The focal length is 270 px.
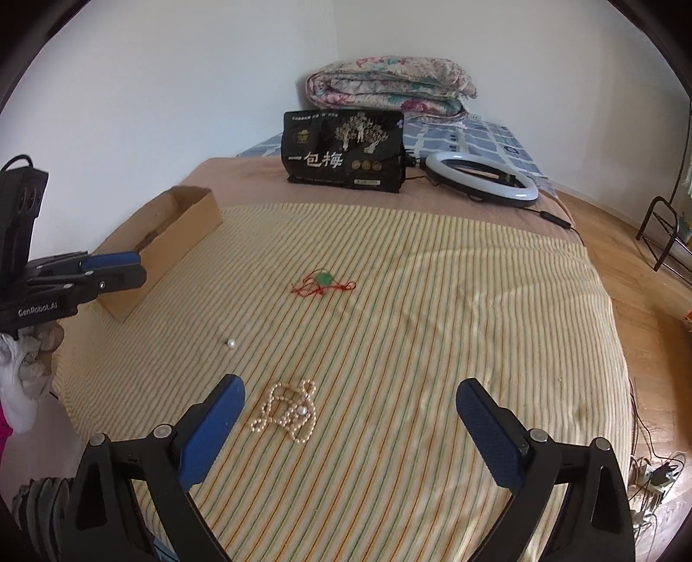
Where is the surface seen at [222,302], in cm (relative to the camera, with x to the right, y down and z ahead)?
(-14.9, 0.3, 29.1)

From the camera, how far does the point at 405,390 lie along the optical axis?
0.700ft

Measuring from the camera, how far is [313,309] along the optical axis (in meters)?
0.276

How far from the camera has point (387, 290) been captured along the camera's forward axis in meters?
0.285

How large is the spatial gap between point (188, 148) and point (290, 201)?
488 millimetres

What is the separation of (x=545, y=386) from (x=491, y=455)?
19.0 centimetres

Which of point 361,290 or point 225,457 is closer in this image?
point 225,457

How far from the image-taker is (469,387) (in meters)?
0.095

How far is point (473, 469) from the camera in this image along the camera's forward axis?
0.519ft

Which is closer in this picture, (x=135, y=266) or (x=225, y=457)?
(x=135, y=266)

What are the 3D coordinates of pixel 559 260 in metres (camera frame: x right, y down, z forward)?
(0.311, -0.059, 0.297)

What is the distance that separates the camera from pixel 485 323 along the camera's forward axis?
0.810 ft

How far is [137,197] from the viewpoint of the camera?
495mm

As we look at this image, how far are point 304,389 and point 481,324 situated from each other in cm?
18.2

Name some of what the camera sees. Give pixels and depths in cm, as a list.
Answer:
- striped blanket (454, 346): 23.5 cm

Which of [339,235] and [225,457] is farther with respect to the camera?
[339,235]

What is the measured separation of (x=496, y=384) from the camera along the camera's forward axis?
0.205m

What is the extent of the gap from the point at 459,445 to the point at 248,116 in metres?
1.086
